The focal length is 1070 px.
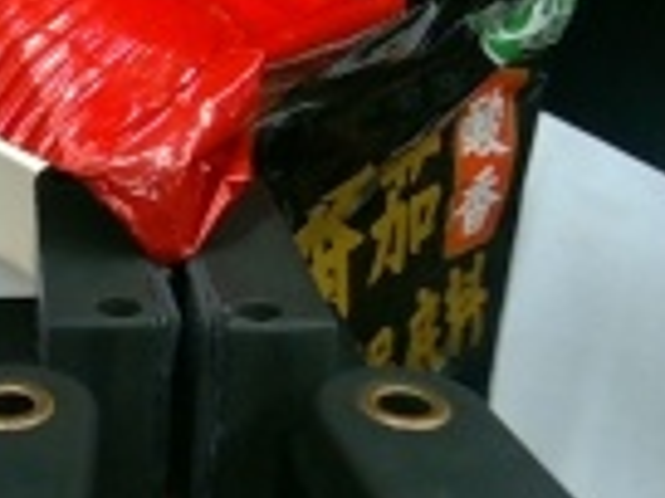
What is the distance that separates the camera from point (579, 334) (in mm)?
396

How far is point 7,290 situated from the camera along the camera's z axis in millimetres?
309

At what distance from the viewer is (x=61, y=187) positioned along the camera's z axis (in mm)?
107

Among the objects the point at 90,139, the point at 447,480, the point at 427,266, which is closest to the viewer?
the point at 447,480

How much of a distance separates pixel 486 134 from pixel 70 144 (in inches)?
3.08

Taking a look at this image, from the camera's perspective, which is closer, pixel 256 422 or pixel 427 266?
pixel 256 422

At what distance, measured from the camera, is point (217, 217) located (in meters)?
0.099

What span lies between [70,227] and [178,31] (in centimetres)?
2.1

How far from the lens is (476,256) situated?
6.78 inches

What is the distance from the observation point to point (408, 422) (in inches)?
3.06

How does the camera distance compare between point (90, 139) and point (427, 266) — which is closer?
point (90, 139)

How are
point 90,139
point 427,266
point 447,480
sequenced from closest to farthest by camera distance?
point 447,480 < point 90,139 < point 427,266

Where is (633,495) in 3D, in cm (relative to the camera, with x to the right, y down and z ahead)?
(8.8, 7.6, 35.1)

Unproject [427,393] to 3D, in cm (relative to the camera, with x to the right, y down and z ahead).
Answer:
(0.7, 1.1, 8.2)

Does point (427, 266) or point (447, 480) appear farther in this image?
point (427, 266)

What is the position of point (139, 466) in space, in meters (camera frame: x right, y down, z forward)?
(-0.016, 0.018, 0.086)

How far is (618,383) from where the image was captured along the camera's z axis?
38.6cm

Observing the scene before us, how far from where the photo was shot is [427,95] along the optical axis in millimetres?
142

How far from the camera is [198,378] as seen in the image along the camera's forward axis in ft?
0.281

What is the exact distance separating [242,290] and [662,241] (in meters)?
0.390

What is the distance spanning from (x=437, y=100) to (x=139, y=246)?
6.0 centimetres

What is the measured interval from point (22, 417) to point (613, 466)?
30.6 centimetres
